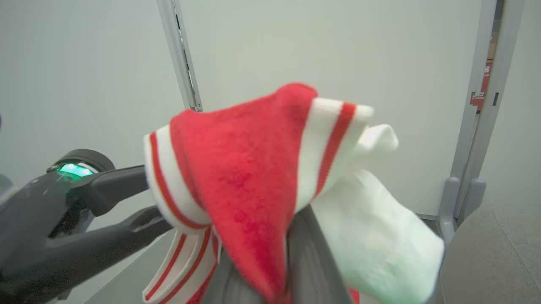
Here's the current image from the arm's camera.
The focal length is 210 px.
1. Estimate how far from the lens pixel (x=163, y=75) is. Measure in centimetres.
73.1cm
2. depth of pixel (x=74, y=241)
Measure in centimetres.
9.1cm
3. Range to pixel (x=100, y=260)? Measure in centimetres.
9.4cm
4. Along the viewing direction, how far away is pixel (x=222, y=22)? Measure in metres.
0.754m
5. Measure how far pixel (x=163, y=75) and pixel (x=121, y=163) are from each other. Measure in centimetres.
33.3cm
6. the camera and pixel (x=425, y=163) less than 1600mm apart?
yep
